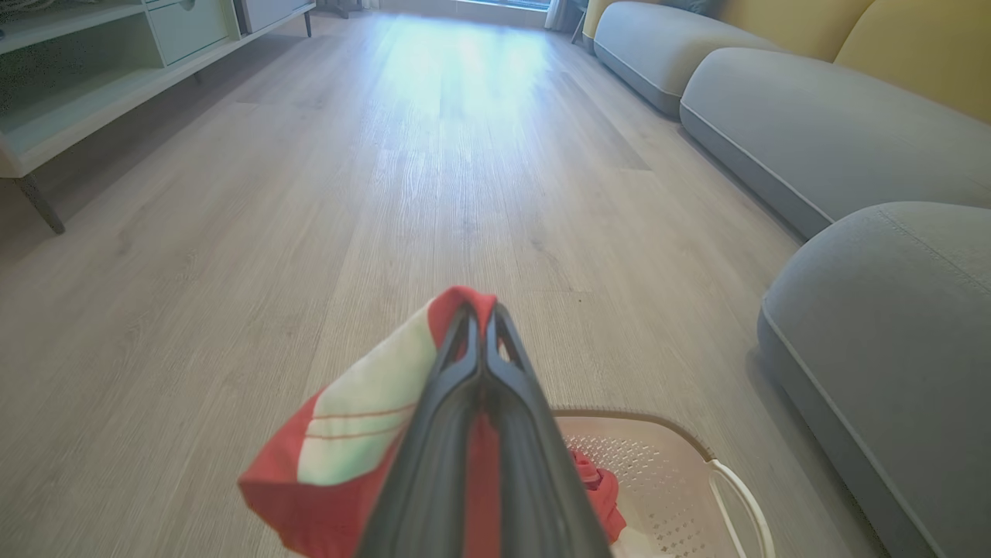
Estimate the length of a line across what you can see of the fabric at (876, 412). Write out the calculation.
True size ≈ 42.0 cm
Opposite edges: (876, 206), (876, 528)
Size in pixels = 528 − 206 = 322 px
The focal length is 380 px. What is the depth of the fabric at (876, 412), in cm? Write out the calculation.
Distance from the camera = focal length × true size ÷ size in pixels = 380 × 42.0 ÷ 322 = 49.6 cm
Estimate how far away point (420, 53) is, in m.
2.12
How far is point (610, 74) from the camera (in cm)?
227.2
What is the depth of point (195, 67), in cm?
107.6
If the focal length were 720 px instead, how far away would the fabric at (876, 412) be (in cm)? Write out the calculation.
Distance from the camera = focal length × true size ÷ size in pixels = 720 × 42.0 ÷ 322 = 93.9 cm
